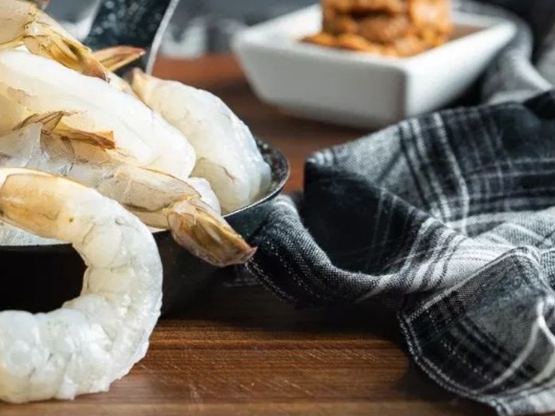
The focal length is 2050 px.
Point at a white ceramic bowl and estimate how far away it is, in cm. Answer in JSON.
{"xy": [362, 71], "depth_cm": 88.1}
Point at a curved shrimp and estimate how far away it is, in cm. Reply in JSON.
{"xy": [110, 183], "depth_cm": 58.0}
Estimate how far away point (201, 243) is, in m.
0.556
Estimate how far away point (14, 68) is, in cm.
59.9
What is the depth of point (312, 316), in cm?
63.2
